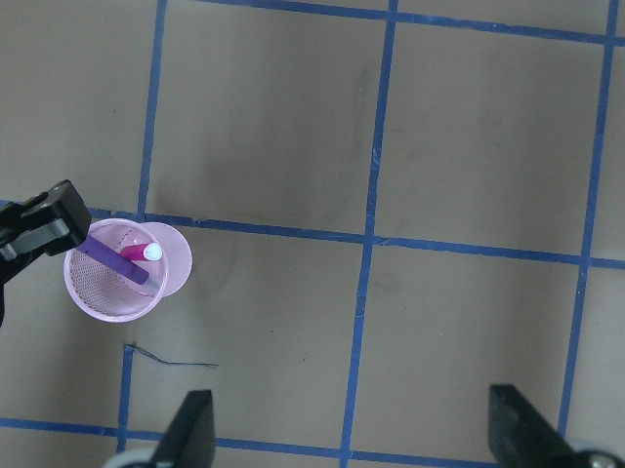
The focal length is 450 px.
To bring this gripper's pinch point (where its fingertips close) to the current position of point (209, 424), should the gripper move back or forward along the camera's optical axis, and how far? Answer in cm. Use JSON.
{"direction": "back", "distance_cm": 1.9}

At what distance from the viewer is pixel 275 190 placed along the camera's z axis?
48.9 centimetres

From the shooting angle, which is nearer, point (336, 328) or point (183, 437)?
point (183, 437)

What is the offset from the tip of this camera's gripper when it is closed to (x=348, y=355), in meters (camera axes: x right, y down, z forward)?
(0.025, 0.076, 0.338)

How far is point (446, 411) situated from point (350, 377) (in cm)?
11.4

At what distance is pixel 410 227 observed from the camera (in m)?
0.493

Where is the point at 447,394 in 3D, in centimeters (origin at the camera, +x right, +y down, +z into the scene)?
(14.7, 17.7, 50.2)

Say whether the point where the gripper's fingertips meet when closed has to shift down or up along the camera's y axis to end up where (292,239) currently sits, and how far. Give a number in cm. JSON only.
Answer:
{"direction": "up", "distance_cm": 5.2}

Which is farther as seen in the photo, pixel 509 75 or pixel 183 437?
pixel 509 75

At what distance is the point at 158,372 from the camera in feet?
1.630

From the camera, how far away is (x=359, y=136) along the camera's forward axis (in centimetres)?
48.7

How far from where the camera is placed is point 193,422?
0.409ft

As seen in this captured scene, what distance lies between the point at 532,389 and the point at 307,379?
250 millimetres

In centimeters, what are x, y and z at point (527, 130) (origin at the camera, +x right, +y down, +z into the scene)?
(23.0, -11.2, 48.9)

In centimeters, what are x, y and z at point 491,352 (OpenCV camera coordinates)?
(19.5, 13.1, 50.0)

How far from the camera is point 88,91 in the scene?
48.2 cm

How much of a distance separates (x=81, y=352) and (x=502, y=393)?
481 millimetres

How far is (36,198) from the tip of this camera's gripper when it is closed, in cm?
25.4

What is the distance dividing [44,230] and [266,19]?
0.324 metres

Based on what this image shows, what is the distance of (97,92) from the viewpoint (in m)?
0.482

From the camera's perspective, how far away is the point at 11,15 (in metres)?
0.477

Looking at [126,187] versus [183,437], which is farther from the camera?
[126,187]

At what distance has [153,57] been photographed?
0.481 metres

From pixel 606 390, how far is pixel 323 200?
38.1cm

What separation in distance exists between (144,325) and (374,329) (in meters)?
0.251
